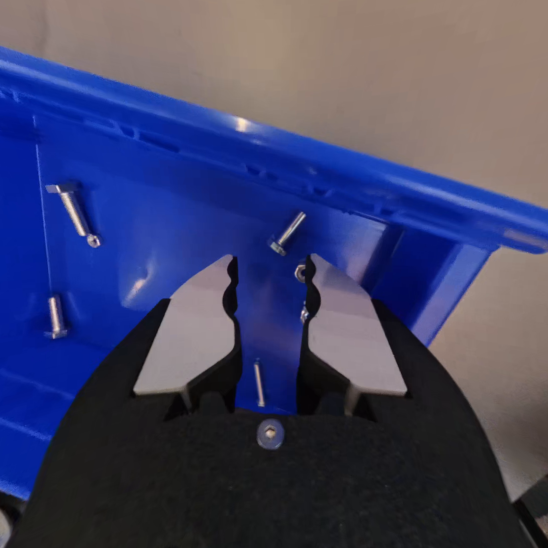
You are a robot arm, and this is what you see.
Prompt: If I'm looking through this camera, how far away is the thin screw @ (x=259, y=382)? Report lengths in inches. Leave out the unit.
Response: 7.8

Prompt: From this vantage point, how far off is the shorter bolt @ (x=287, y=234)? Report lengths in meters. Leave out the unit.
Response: 0.150

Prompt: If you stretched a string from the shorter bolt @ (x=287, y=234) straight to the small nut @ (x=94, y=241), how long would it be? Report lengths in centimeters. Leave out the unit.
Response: 15.4

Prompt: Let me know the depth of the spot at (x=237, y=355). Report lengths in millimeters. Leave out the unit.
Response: 72

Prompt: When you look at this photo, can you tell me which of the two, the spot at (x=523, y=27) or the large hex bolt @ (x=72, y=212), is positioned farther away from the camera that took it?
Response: large hex bolt @ (x=72, y=212)

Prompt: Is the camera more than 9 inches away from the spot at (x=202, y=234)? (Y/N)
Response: N

